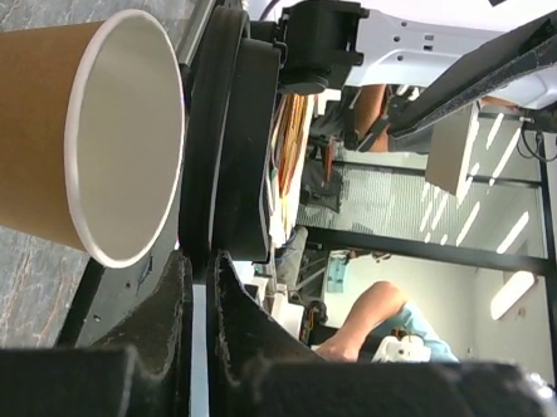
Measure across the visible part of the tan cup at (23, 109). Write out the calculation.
True size ≈ 6.8 cm
Opposite edges: (11, 33), (43, 236)
Apparent size = √((43 - 11)² + (236 - 33)²) = 206 px
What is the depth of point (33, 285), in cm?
28.0
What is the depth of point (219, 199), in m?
0.130
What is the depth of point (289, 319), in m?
1.093
